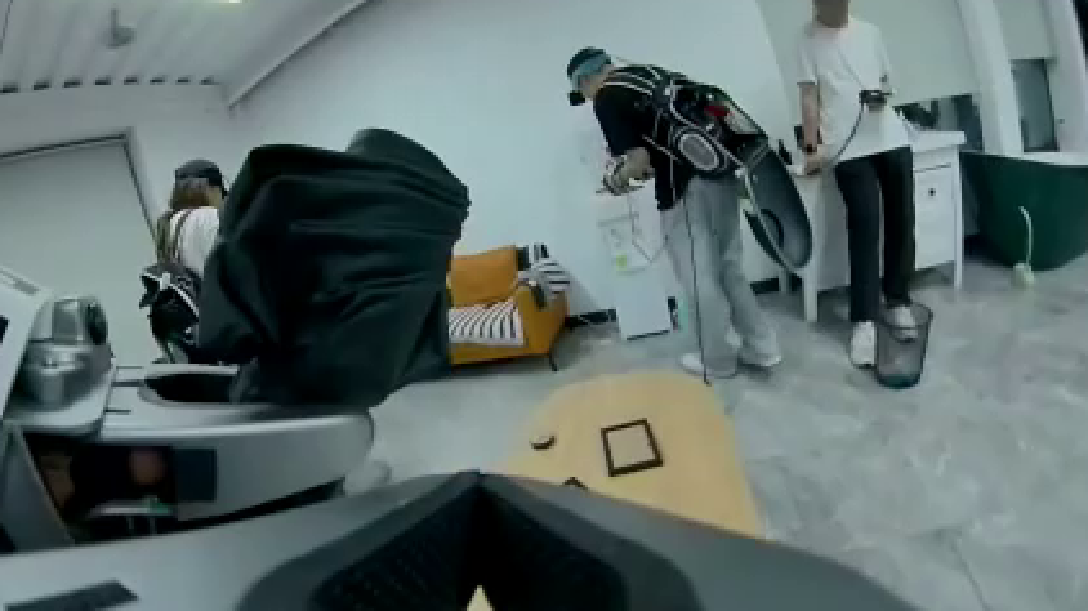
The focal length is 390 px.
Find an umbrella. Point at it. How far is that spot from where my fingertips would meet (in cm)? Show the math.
Where the fingertips would meet: pixel (467, 473), depth ~ 10.7 cm
Umbrella: pixel (344, 274), depth ~ 14.9 cm
Ahead = object depth - fingertip depth = 14.9 - 10.7 = 4.2 cm
Right of the fingertips ~ -5.2 cm
Down from the fingertips ~ -5.9 cm
Straight-line distance = sqrt(ahead**2 + right**2 + down**2) = sqrt(4.2**2 + (-5.2)**2 + (-5.9)**2) = 8.9 cm
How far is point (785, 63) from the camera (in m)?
1.70
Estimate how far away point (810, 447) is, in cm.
100.4
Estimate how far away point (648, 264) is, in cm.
201.0
